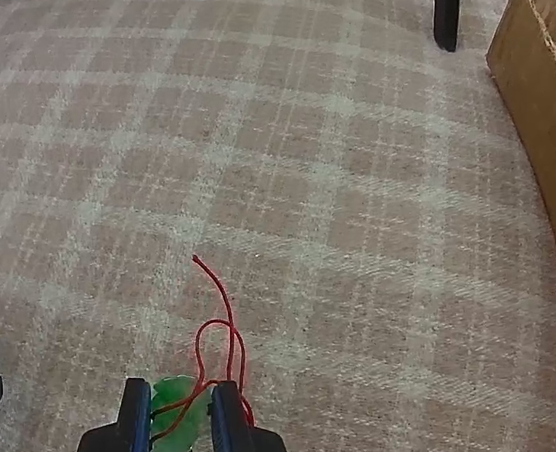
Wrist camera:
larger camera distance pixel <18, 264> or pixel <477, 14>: Pixel <477, 14>.
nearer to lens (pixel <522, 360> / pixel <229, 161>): Pixel <522, 360>.
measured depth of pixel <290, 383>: 14.8 cm.
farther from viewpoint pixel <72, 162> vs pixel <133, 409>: Pixel <72, 162>.
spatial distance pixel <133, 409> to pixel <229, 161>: 12.2 cm.
